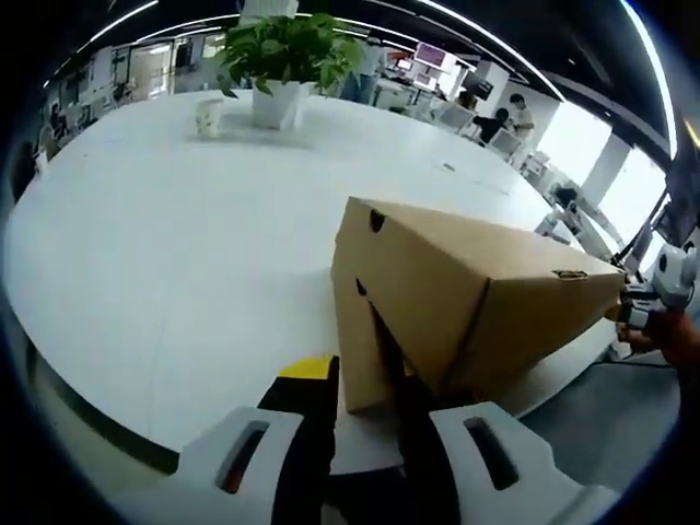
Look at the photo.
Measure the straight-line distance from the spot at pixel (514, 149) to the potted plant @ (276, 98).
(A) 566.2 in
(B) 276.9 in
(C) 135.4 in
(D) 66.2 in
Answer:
(C) 135.4 in
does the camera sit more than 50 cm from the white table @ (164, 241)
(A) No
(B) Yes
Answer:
(A) No
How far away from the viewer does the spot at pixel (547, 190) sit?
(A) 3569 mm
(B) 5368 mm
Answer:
(A) 3569 mm
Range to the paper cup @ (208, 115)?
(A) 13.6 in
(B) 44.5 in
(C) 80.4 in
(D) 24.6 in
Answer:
(A) 13.6 in
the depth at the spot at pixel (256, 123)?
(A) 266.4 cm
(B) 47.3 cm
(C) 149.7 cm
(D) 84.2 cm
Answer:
(B) 47.3 cm
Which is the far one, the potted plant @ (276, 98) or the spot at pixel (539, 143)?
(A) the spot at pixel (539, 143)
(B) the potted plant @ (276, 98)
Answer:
(A) the spot at pixel (539, 143)
